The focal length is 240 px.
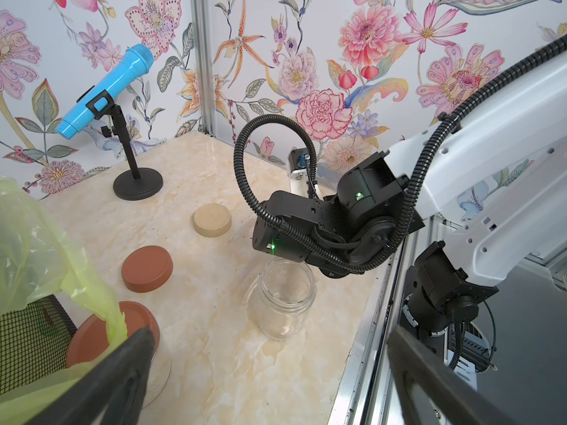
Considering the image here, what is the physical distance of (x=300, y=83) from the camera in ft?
2.133

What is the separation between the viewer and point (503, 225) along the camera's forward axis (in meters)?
0.283

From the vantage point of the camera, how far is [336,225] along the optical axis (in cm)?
25.3

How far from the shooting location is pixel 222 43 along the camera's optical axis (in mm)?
702

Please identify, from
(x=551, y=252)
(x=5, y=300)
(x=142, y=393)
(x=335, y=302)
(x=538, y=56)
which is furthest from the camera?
(x=551, y=252)

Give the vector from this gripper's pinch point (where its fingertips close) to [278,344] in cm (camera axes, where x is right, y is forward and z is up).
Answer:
(-0.5, 28.3, -14.5)

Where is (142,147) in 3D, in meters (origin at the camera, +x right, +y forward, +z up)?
(-0.421, 0.687, 0.182)

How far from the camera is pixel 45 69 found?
17.29 inches

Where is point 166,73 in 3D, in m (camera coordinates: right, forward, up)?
(-0.340, 0.666, 0.377)

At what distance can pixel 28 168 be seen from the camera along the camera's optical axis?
1.551 ft

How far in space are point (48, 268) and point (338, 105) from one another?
63.9 cm

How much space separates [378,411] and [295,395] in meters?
0.116

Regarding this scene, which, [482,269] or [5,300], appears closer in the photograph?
[5,300]

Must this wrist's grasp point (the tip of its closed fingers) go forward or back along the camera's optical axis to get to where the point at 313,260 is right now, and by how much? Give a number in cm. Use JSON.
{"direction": "forward", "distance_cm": 17.7}

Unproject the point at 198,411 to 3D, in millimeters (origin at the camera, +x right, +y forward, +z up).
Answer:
(-110, 306, -239)

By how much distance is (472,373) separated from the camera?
0.388m

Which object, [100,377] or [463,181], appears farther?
[463,181]

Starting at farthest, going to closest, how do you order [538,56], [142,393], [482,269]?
[482,269] > [538,56] > [142,393]

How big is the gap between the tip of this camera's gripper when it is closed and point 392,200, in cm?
16.9

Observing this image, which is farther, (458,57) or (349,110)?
(349,110)

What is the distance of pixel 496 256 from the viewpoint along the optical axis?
0.963 feet

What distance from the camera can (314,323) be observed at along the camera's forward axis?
410mm

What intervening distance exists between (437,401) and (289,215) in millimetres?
178

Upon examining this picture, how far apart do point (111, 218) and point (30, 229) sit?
38.5 centimetres

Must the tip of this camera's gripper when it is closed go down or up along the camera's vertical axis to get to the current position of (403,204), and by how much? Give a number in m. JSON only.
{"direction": "up", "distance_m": 0.055}

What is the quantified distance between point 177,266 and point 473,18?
0.690 meters

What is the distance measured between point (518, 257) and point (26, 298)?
0.471m
